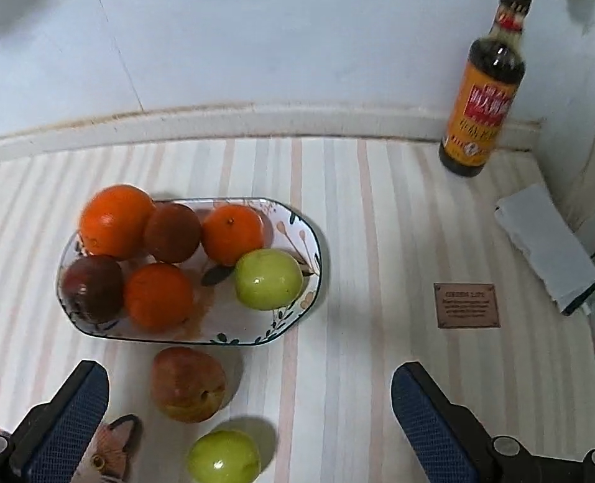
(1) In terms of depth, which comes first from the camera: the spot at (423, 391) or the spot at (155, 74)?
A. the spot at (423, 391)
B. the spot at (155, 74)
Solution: A
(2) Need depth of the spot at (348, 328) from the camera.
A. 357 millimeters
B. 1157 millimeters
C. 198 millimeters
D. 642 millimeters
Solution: A
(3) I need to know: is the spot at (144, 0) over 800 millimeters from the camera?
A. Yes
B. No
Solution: B
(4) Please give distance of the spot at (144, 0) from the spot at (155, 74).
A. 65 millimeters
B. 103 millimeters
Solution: B
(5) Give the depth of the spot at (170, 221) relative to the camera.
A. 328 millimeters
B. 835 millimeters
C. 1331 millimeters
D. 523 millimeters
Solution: A
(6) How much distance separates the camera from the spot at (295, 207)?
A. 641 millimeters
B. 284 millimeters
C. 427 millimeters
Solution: C
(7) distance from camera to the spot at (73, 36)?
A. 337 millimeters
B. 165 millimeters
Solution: A
